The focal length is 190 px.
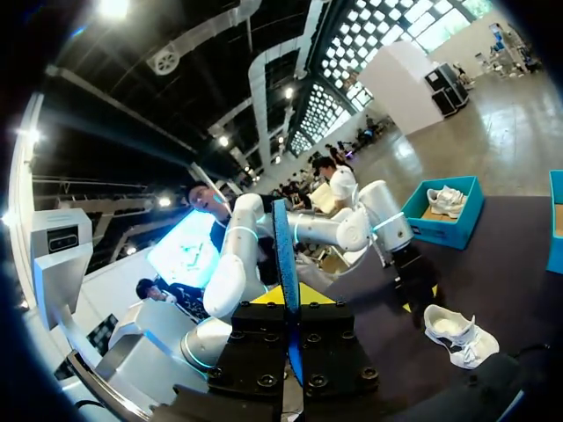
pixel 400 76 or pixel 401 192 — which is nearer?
pixel 401 192

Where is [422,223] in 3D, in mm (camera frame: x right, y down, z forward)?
(541, 32, 645)

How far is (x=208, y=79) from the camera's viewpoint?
3677 millimetres

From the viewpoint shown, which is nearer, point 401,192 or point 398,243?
point 398,243

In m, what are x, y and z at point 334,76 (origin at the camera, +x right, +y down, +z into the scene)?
(1.606, -5.514, 5.688)

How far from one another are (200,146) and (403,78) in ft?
23.081

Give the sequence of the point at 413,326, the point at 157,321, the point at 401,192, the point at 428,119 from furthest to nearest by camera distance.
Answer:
1. the point at 428,119
2. the point at 401,192
3. the point at 413,326
4. the point at 157,321

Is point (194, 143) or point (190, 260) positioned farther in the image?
point (194, 143)

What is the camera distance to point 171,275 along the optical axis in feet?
4.936

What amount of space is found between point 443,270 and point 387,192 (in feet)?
1.352

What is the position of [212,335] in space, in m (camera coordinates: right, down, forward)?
(-0.188, 0.275, 0.333)

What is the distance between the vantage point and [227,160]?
277.72 inches

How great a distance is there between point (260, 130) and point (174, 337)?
7.738m

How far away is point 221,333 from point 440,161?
368.2 cm

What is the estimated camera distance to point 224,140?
6185mm

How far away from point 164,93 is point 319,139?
625.1cm

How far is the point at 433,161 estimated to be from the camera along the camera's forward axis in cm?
264.2

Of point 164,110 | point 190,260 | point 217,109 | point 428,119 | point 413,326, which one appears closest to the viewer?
point 413,326

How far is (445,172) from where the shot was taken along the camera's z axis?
2.105m

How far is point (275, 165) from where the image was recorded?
7.586 meters

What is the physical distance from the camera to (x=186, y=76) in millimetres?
3119

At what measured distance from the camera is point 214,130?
552.6 cm

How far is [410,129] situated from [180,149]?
7618 mm
